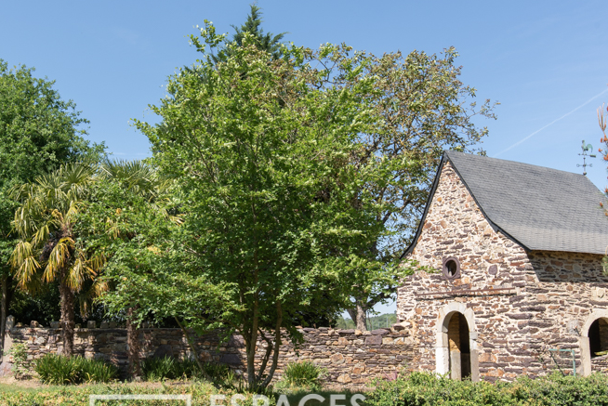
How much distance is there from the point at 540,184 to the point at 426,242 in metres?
3.86

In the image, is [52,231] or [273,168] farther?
[52,231]

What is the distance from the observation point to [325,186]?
43.9ft

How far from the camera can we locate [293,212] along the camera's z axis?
1024cm

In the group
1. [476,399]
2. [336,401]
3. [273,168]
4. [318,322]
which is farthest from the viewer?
[318,322]

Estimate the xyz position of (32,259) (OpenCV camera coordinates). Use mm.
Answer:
(-6945, 1455, 14834)

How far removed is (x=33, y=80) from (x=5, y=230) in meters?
5.91

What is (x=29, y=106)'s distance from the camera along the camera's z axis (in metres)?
19.4

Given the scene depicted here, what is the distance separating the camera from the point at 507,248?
14736 mm

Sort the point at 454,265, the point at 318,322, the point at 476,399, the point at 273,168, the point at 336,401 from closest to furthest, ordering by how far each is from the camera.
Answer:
the point at 476,399 < the point at 273,168 < the point at 336,401 < the point at 454,265 < the point at 318,322

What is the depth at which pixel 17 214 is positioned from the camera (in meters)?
15.4

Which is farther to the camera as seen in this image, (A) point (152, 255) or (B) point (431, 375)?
(A) point (152, 255)

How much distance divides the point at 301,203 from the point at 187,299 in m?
2.53

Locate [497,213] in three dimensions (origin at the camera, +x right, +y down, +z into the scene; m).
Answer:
(4.74, 0.24, 15.33)

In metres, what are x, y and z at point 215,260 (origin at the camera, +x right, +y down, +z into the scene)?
(-1.53, 0.99, 10.25)

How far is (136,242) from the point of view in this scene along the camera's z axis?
38.9 ft

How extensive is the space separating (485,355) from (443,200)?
158 inches

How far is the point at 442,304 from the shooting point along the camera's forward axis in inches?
633

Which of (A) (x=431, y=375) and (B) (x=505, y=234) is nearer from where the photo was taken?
(A) (x=431, y=375)

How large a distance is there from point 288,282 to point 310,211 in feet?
4.64

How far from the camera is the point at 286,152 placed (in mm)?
9854

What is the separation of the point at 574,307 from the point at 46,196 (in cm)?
1344

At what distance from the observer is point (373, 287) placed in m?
10.9
